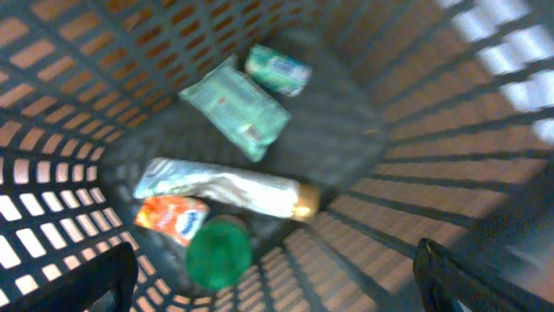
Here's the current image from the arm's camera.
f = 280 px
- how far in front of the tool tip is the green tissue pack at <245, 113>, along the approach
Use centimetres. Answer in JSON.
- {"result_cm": 26.7}
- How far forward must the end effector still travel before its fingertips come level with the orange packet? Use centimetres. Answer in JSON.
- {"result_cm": 20.2}
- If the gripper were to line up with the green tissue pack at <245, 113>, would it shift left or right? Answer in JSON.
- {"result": "left"}
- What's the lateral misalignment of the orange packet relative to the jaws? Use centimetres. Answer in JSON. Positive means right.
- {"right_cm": -12.9}
